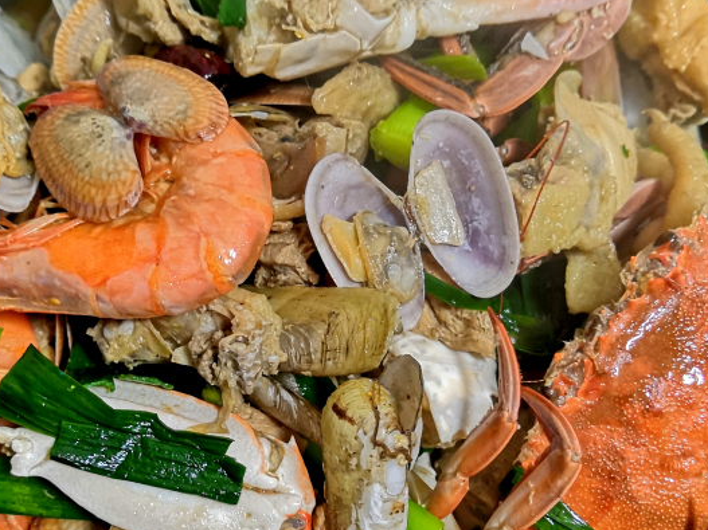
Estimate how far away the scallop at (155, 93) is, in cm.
28.6
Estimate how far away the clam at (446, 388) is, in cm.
26.9
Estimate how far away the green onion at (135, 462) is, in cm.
25.5
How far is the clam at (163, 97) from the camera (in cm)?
28.6
